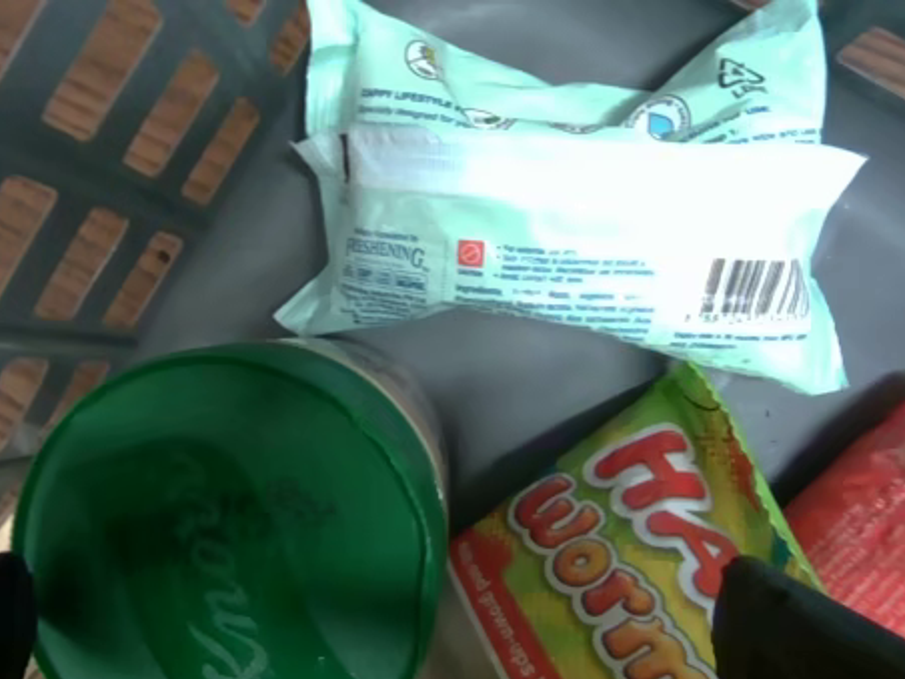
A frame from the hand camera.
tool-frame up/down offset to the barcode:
Up: 3.2 cm
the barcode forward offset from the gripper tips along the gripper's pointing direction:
4.3 cm
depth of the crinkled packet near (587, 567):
12.4 cm
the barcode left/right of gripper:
Right
